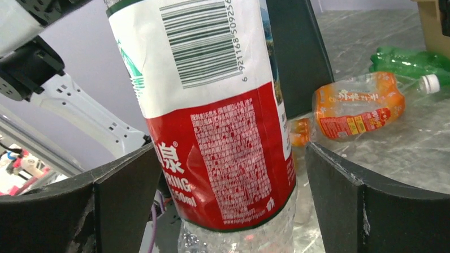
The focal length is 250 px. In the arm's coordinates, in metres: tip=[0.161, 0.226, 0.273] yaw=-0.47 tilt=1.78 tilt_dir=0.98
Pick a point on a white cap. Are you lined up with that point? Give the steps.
White cap: pixel (428, 80)
Spot straight below the gripper: below the picture
Offset right in the picture ≈ 0.219 m
Offset up in the picture ≈ 0.237 m
Picture right, in the arm's axes = (cos(yaw), sin(yaw)) = (cos(-0.47), sin(-0.47)) = (0.892, -0.453)
Picture up, in the arm's axes = (-sin(yaw), cos(yaw)) = (0.453, 0.892)
Move = offset right × picture right + offset up × picture up = 0.219 × (0.892, -0.453) + 0.237 × (0.453, 0.892) = (0.303, 0.112) m
New position = tip + move = (0.161, 0.226) + (0.303, 0.112) = (0.464, 0.338) m
Distance to move = √(0.303² + 0.112²) = 0.323 m
Lined up (within 0.02 m)? 0.323 ≥ 0.02, so no
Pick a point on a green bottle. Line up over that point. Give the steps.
Green bottle: pixel (411, 63)
Spot straight below the gripper: below the picture
Offset right in the picture ≈ 0.222 m
Offset up in the picture ≈ 0.288 m
Picture right, in the arm's axes = (cos(yaw), sin(yaw)) = (cos(-0.47), sin(-0.47)) = (0.892, -0.453)
Picture up, in the arm's axes = (-sin(yaw), cos(yaw)) = (0.453, 0.892)
Move = offset right × picture right + offset up × picture up = 0.222 × (0.892, -0.453) + 0.288 × (0.453, 0.892) = (0.328, 0.156) m
New position = tip + move = (0.161, 0.226) + (0.328, 0.156) = (0.489, 0.382) m
Distance to move = √(0.328² + 0.156²) = 0.363 m
Lined up to begin with (within 0.02 m)? 0.363 ≥ 0.02, so no
